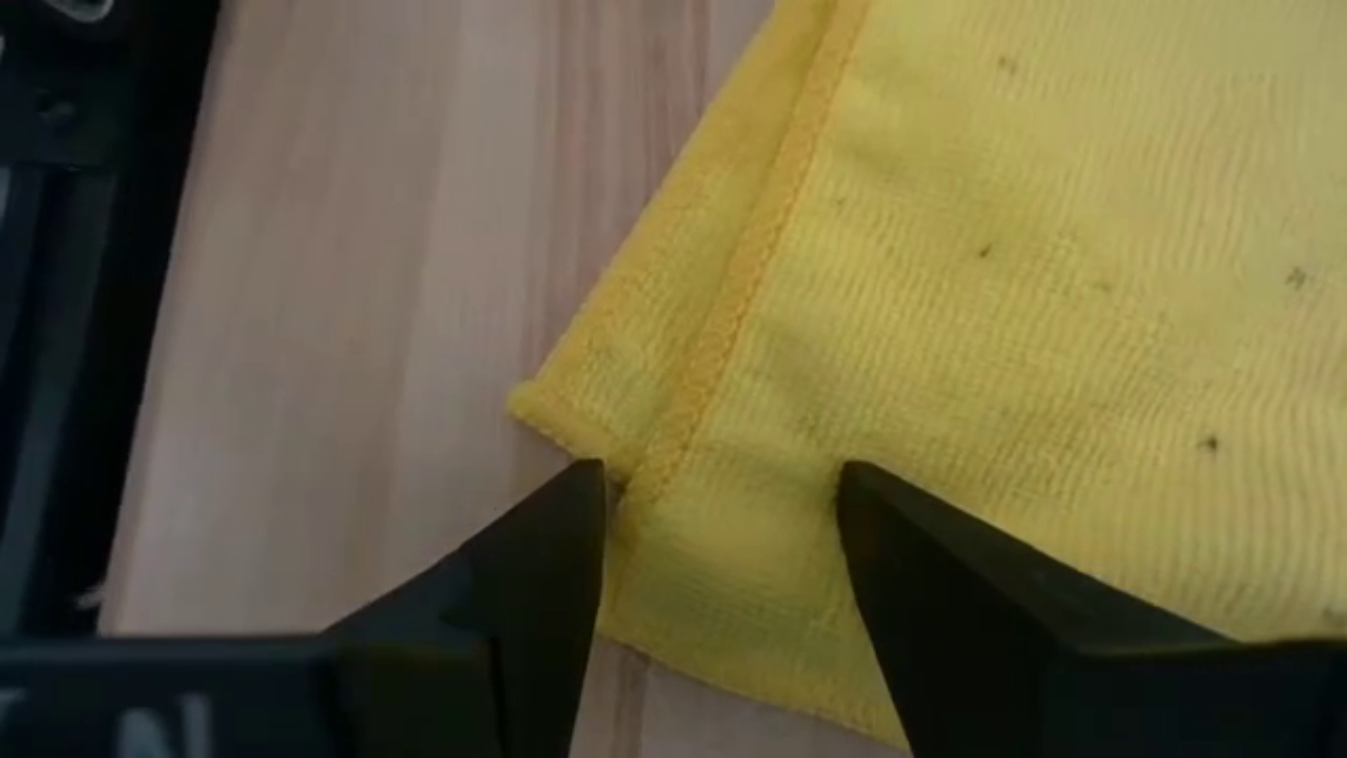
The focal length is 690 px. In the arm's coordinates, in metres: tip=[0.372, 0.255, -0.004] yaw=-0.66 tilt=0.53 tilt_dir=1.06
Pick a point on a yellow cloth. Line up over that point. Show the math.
Yellow cloth: at (979, 272)
Going straight down, the gripper lands at: (743, 497)
Offset right in the image ≈ 0.040 m
Offset up in the image ≈ 0.037 m
Image right, in the arm's axes = (cos(yaw), sin(yaw)) = (cos(-0.66), sin(-0.66)) = (0.790, -0.613)
Image up, in the arm's axes = (-sin(yaw), cos(yaw)) = (0.613, 0.790)
Move = offset right × image right + offset up × image up = 0.040 × (0.790, -0.613) + 0.037 × (0.613, 0.790) = (0.054, 0.005) m
Target = tip + move = (0.372, 0.255) + (0.054, 0.005) = (0.426, 0.260) m
Distance to move = √(0.054² + 0.005²) = 0.054 m
Already lined up (within 0.02 m)? 0.054 ≥ 0.02, so no
